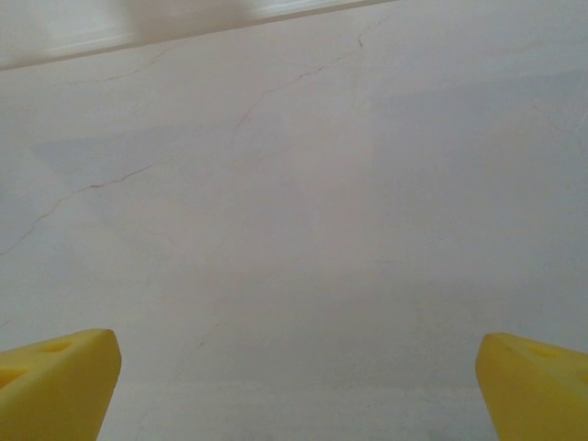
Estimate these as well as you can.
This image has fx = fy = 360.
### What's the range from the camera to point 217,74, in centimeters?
33.8

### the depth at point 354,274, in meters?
0.181

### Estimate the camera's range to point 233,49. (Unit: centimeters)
36.5

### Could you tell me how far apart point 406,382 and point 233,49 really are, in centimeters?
34.2

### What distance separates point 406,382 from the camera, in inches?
5.7

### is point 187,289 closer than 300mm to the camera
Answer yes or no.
yes

